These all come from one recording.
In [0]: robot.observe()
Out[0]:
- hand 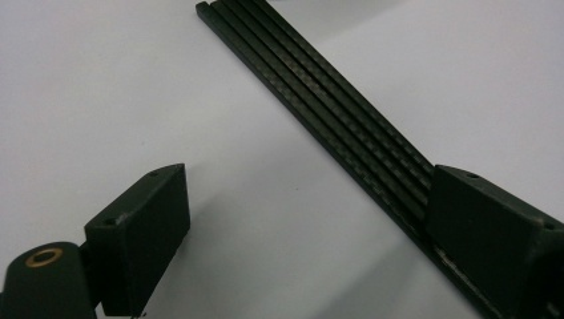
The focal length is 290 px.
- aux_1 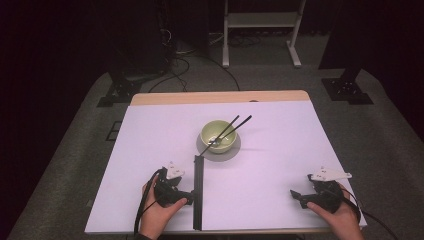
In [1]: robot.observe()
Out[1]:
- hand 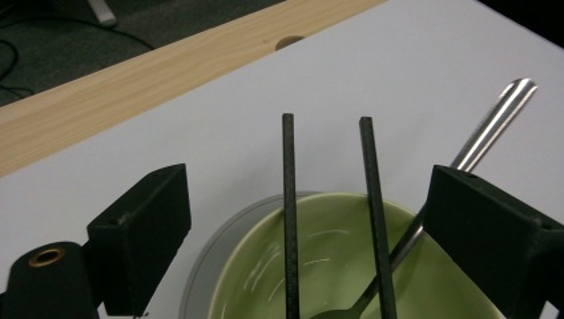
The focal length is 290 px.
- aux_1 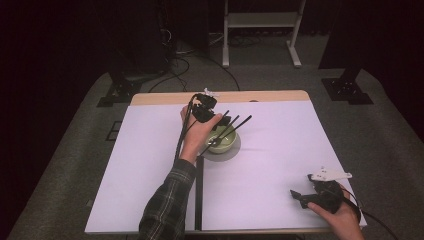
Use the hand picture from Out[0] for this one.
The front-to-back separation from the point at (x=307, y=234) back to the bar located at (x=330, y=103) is 2.0 centimetres.
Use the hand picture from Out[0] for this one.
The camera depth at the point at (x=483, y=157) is 12.1 centimetres.
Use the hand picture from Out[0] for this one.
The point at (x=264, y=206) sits 10.7 centimetres from the camera.
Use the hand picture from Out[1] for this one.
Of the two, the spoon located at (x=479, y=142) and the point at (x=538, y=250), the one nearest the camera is the point at (x=538, y=250).
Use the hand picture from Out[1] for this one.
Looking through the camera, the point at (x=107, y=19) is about 123.5 centimetres away.
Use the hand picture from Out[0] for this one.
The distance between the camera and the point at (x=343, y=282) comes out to 9.8 centimetres.
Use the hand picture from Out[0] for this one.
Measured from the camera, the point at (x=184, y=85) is 12.8 centimetres away.
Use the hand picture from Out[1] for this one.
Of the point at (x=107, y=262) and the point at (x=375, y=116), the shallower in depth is the point at (x=107, y=262).
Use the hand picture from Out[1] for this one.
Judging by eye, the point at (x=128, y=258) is 6.2 centimetres from the camera.
